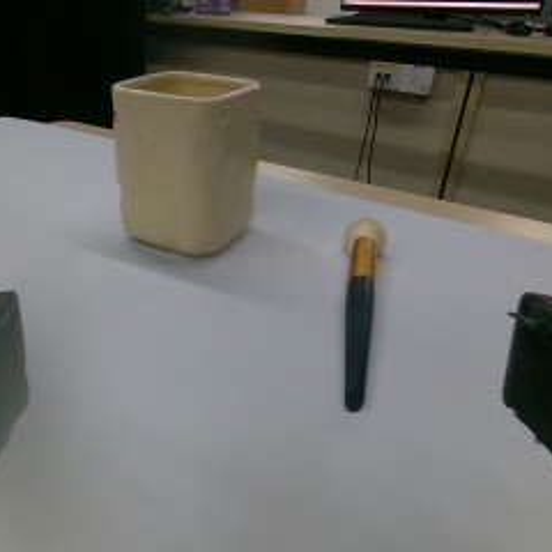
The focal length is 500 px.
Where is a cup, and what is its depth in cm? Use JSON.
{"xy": [185, 127], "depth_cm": 29.7}
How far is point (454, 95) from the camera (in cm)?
134.6
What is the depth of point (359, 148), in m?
1.524
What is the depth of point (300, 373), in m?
0.250
